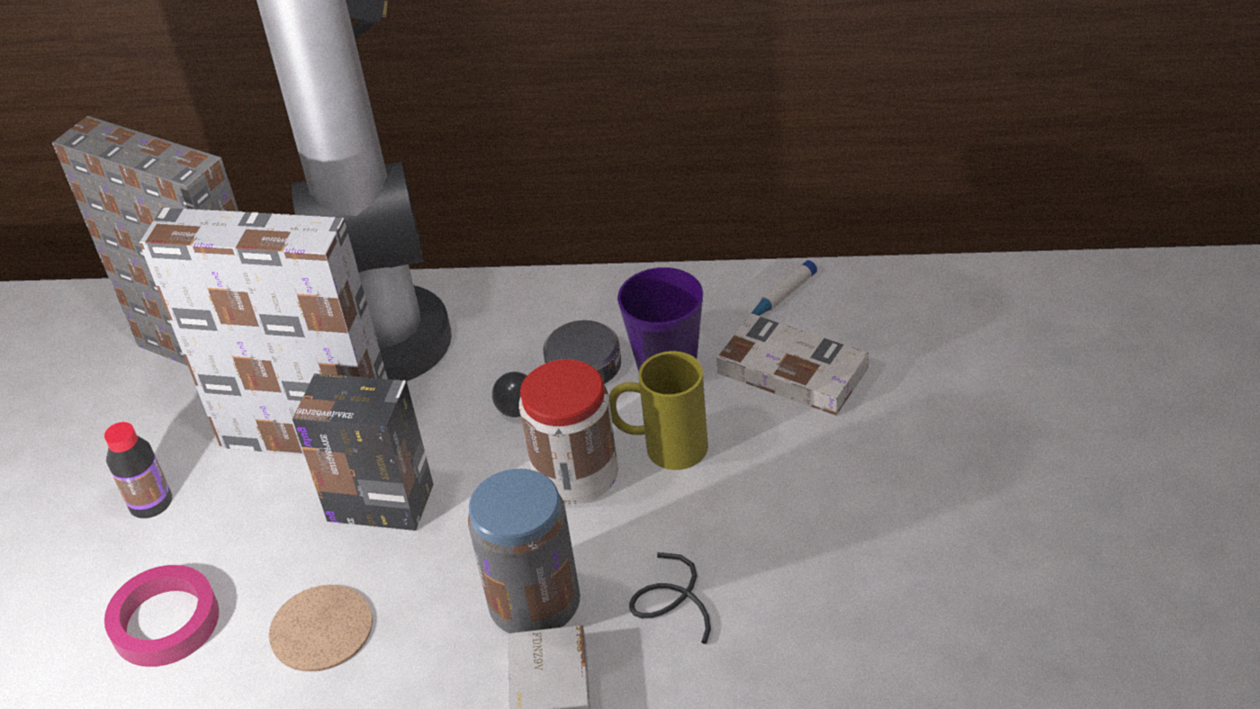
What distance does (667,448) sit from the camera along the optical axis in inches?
62.46

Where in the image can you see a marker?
[786,288]

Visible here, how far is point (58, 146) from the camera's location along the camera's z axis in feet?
5.295

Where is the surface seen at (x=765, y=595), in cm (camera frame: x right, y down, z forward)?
(13.0, 23.1, 148.2)

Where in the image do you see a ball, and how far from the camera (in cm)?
(508, 393), 164.9 cm

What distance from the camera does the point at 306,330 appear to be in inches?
60.12

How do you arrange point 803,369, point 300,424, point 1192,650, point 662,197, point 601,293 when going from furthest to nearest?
point 662,197
point 601,293
point 803,369
point 300,424
point 1192,650

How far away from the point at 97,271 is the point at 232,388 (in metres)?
0.758

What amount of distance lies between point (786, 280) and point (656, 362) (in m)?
0.268

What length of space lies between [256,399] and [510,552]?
393 millimetres

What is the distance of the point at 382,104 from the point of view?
202.4 cm

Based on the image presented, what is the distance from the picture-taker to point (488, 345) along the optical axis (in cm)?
176.9

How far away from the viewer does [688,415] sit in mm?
1557

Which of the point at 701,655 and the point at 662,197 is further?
the point at 662,197

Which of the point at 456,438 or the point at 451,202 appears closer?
the point at 456,438

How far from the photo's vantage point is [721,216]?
2.123 meters

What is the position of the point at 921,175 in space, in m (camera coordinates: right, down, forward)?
(0.387, -0.238, 2.057)

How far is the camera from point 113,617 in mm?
1499

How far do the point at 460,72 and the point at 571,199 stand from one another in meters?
0.244
